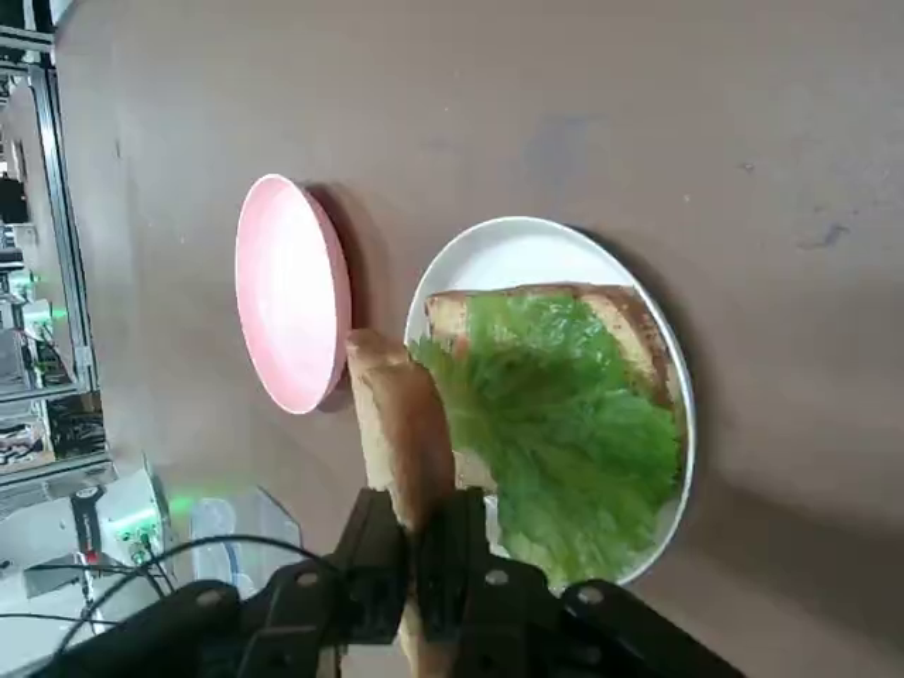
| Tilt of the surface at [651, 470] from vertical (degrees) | 61 |
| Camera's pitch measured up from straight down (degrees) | 51 |
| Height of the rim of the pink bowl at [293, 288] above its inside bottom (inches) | 1 |
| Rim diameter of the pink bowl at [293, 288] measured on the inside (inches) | 8 |
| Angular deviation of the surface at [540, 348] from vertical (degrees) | 74 |
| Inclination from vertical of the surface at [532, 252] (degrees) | 81 |
